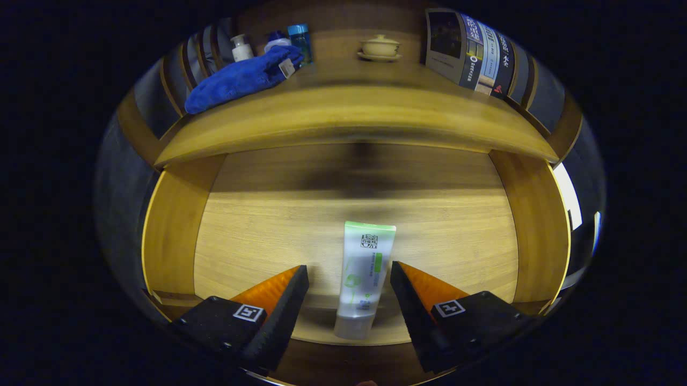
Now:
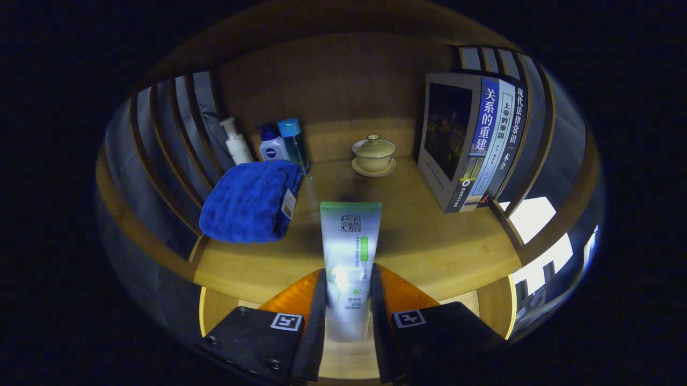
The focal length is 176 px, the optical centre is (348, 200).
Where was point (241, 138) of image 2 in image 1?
[247, 46]
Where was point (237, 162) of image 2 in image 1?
[239, 60]
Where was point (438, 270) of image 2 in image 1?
[471, 111]
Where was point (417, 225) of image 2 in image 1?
[432, 84]
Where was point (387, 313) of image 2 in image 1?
on the gripper
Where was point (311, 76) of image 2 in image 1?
out of view
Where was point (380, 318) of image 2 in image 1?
on the gripper
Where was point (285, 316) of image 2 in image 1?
on the gripper
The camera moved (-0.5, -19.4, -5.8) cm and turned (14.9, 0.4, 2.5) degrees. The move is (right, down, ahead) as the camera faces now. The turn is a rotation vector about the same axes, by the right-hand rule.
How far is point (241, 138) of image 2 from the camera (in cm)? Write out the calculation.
Match in image 1: (247, 46)
Lens distortion: too large to triangulate
Depth ~ 34.4 cm
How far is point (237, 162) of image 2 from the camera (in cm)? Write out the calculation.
Match in image 1: (239, 60)
Lens distortion: too large to triangulate
Depth ~ 36.7 cm
